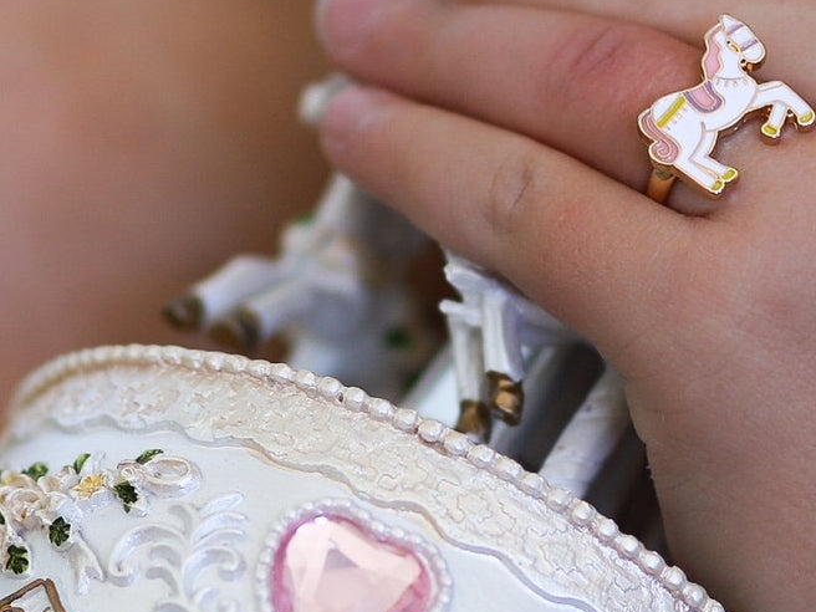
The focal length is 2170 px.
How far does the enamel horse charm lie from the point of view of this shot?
0.205 m
